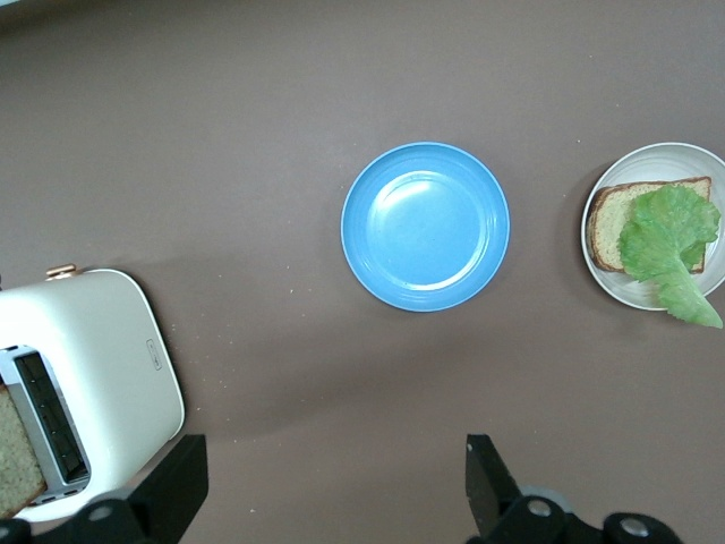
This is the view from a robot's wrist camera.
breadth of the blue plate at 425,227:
19.9 centimetres.
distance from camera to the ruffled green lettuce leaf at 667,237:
48.6 centimetres.
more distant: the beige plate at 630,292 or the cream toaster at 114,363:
The beige plate.
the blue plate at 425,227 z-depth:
53.1 centimetres.
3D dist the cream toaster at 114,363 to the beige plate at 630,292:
59.1 centimetres.
